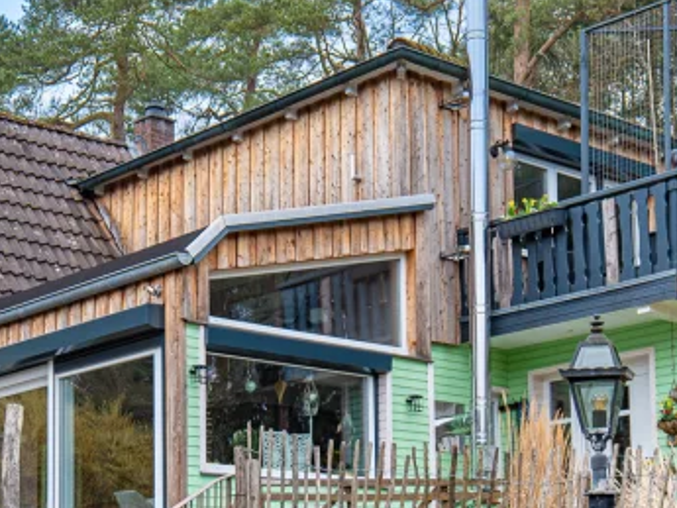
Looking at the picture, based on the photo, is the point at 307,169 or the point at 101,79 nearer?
the point at 307,169

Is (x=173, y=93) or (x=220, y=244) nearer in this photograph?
(x=220, y=244)

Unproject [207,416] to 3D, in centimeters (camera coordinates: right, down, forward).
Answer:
(-109, 135, 1269)

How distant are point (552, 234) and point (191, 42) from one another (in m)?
15.2

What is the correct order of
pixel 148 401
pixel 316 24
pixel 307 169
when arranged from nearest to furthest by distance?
1. pixel 148 401
2. pixel 307 169
3. pixel 316 24

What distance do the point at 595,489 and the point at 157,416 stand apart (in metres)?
6.99

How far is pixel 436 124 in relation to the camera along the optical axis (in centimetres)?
1582

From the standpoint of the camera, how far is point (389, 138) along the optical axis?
606 inches

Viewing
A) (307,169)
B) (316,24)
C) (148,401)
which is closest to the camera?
(148,401)

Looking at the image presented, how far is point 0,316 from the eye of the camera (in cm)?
1417

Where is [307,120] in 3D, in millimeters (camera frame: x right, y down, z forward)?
(-328, -1376, 16109)

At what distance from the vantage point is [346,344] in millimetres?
13968

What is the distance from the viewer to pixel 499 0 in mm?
26085

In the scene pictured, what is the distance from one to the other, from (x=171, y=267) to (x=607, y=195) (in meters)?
4.13

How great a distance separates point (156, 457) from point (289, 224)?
2.51 meters

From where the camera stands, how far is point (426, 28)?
2787 cm

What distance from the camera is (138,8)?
2934cm

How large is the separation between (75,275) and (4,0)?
17533mm

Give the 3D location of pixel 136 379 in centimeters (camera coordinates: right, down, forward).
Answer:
(-173, 107, 1306)

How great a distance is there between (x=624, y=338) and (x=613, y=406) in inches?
334

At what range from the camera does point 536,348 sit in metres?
15.4

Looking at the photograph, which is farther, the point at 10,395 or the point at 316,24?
the point at 316,24

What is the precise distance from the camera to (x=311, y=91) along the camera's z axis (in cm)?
1582
